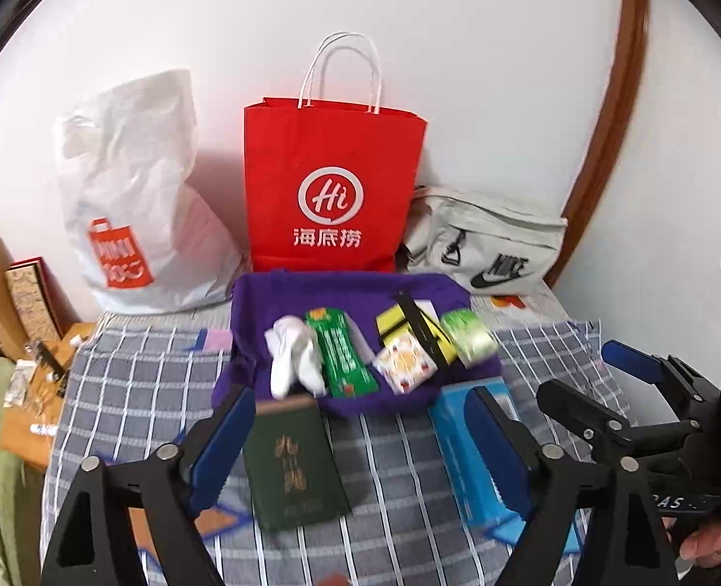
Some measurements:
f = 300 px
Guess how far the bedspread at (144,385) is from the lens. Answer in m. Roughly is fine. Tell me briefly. I'd say 0.30 metres.
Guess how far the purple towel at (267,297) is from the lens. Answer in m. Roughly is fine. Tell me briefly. I'd say 0.42 metres.
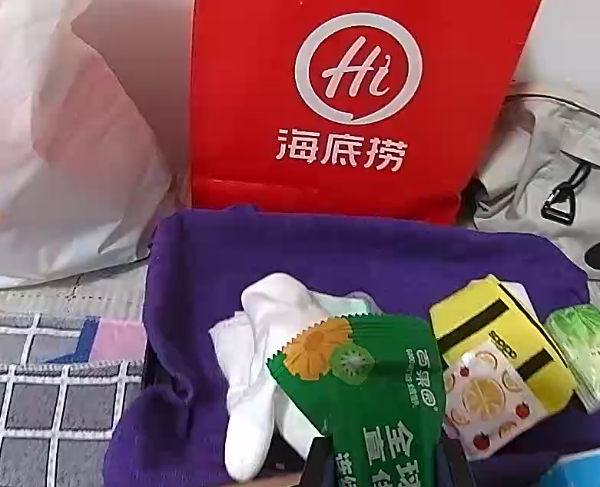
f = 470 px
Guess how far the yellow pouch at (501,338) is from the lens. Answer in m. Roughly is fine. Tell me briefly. I'd say 0.29 metres.
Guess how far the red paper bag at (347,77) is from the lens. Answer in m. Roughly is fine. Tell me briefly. I'd say 0.31 metres.
